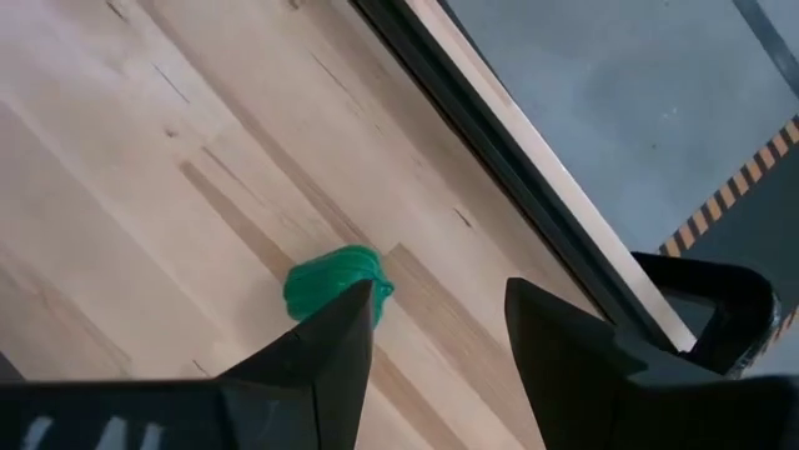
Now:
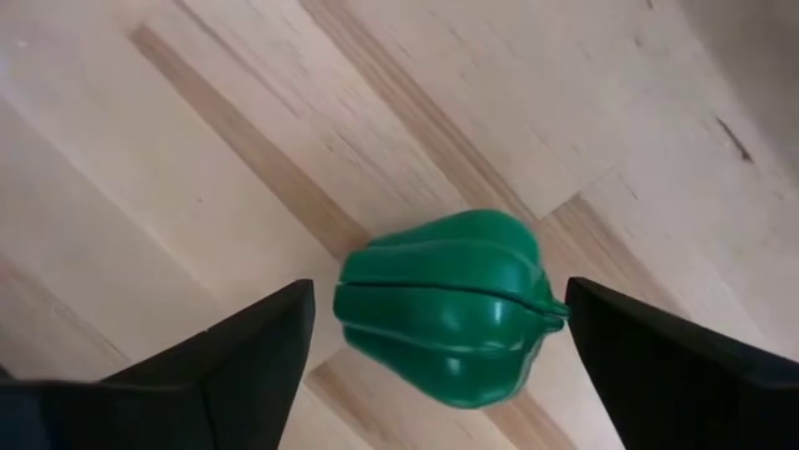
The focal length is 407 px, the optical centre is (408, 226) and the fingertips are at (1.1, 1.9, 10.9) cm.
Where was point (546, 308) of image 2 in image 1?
[384, 281]
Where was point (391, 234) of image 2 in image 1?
[307, 261]
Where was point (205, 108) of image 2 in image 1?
[216, 203]
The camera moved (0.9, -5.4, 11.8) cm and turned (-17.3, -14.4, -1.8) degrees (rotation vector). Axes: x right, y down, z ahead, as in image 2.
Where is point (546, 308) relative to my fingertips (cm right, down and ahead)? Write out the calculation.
Same point in image 1: (384, 281)
Lens distortion: small
Without the rotation = (384, 281) rotated by (17.3, 14.4, 1.8) degrees = (488, 157)
Disparity in y = 157 - 308 = -151 px
Pixels from centre = 157 - 226 = -69 px
Depth = (focal length * move down - pixels from centre * move ahead) / disparity = (407 * (-5.4) - (-69) * 11.8) / (-151) = (-2197.8 - (-814.2)) / (-151) = -1383.6 / (-151) = 9.2 cm
Right of the camera = (x - centre x) * depth / focal length = (546 - 408) * 9.2 / 407 = 3.1 cm
Down from the camera = (y - centre y) * depth / focal length = (308 - 226) * 9.2 / 407 = 1.9 cm
From the fingertips = (right, down, depth) - fingertips = (3.1, 1.9, 9.2) - (1.1, 1.9, 10.9) = (2.0, 0.0, -1.7) cm
Would the fingertips close on that exact spot? maybe
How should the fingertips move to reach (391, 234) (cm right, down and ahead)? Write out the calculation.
Same point in image 1: (307, 261)
Lens distortion: small
Without the rotation = (307, 261) rotated by (17.3, 14.4, 1.8) degrees = (412, 135)
Disparity in y = 135 - 234 = -99 px
Pixels from centre = 135 - 226 = -91 px
Depth = (focal length * move down - pixels from centre * move ahead) / disparity = (407 * (-5.4) - (-91) * 11.8) / (-99) = (-2197.8 - (-1073.8)) / (-99) = -1124 / (-99) = 11.4 cm
Right of the camera = (x - centre x) * depth / focal length = (391 - 408) * 11.4 / 407 = -0.5 cm
Down from the camera = (y - centre y) * depth / focal length = (234 - 226) * 11.4 / 407 = 0.2 cm
From the fingertips = (right, down, depth) - fingertips = (-0.5, 0.2, 11.4) - (1.1, 1.9, 10.9) = (-1.6, -1.7, 0.5) cm
Would the fingertips close on that exact spot? maybe
